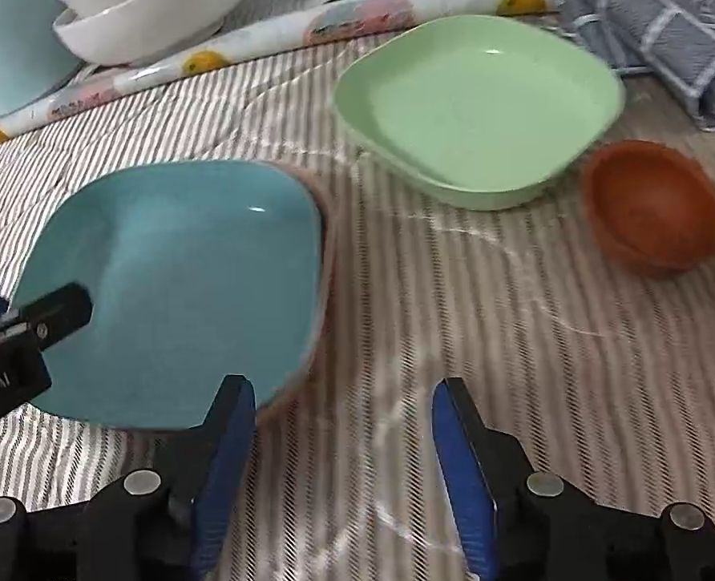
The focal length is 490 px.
Between point (502,466) and the blue plate @ (182,287), how far is it in m?

0.190

Compare the depth of point (492,78) and the blue plate @ (182,287). Which is farther?

point (492,78)

Which lies at a shorter distance from the camera: point (208,42) or the brown bowls @ (651,207)?

brown bowls @ (651,207)

Find the depth of point (108,453). Answer in m.

0.203

Give me the range from the camera to point (677,426). Answer in m.

0.162

closest to cam between point (575,293) and point (502,466)?

point (502,466)

Can you estimate how far point (462,259) is from the brown bowls @ (651,207) in m?

0.098

What's the range from the camera to point (462,259) in m?

0.223

